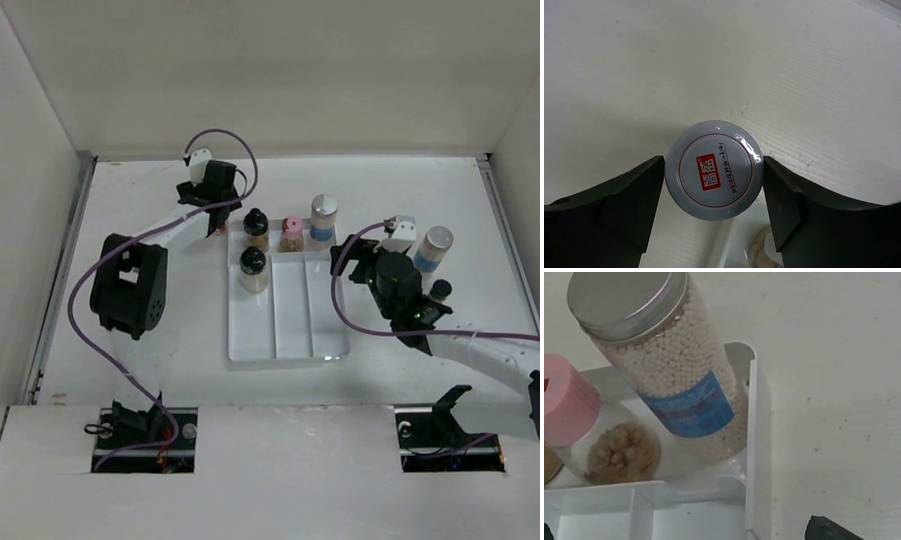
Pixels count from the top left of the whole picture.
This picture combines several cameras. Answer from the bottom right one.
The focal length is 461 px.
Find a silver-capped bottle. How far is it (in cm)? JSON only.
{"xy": [655, 344], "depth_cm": 21.8}
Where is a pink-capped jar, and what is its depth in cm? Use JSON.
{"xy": [550, 391], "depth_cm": 26.1}
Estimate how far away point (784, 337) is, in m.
0.355
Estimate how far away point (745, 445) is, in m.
0.325
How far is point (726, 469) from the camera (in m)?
0.322
